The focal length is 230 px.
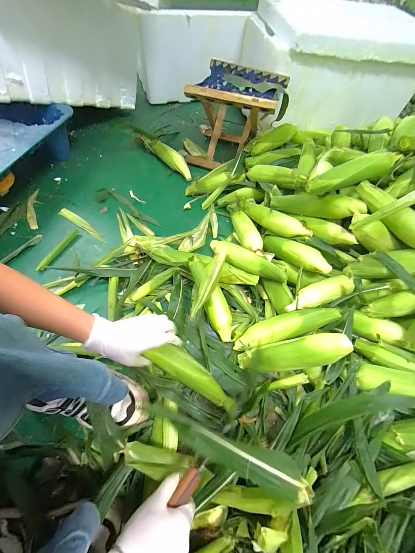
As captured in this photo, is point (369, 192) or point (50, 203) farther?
point (50, 203)

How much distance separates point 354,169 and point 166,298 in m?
0.538

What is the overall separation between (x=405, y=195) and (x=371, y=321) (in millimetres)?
282

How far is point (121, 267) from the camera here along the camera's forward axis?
60.6cm

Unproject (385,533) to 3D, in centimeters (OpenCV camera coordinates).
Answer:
(25.3, 36.7, 32.4)

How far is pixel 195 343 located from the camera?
50.3 cm

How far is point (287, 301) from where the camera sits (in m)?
0.556

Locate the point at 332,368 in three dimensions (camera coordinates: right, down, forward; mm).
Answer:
(249, 183, 452)

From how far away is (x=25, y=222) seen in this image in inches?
27.24

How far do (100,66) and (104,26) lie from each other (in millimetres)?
120

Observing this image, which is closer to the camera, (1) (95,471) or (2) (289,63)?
(1) (95,471)

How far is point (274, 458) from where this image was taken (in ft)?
0.957

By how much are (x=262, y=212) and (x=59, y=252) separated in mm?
583

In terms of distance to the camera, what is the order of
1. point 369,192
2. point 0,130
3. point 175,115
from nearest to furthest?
1. point 369,192
2. point 0,130
3. point 175,115

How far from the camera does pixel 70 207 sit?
73.4 centimetres

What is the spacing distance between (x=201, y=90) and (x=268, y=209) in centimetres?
39.3

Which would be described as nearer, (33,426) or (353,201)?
(33,426)

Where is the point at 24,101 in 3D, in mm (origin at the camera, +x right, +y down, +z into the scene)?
(-573, -547, 713)

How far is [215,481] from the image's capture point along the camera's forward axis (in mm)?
356

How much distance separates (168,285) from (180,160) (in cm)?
46.9

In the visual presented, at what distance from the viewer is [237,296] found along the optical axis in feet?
1.899

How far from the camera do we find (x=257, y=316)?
1.825 feet

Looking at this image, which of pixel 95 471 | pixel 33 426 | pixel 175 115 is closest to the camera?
pixel 95 471
